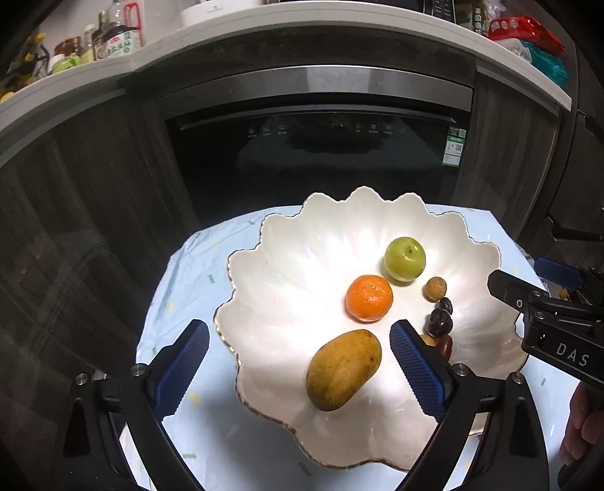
Prompt: For this image, determine the depth of the spot at column 229, row 361. Answer in cm.
Response: 20.0 centimetres or so.

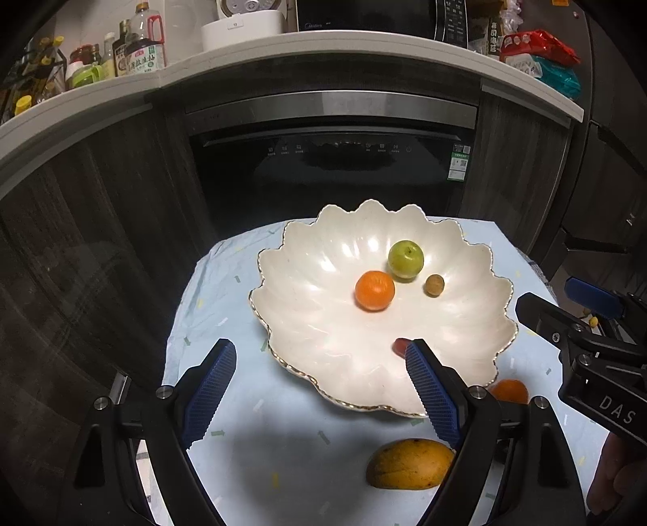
Prompt: For this image, determine the depth of the spot at column 210, row 438. Answer in cm.
Response: 18.4 centimetres or so.

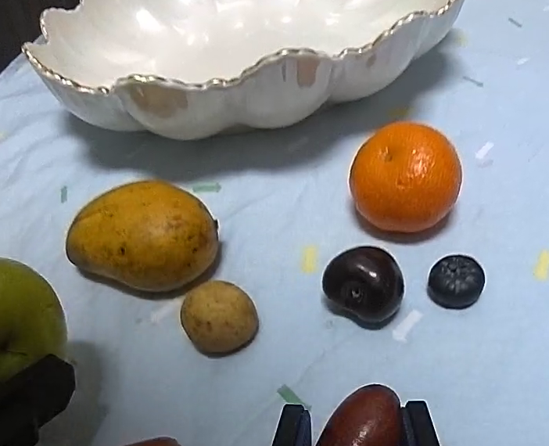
Prompt: For this image, determine the depth of the spot at column 495, row 382. Answer in cm.
Response: 14.5 centimetres or so.

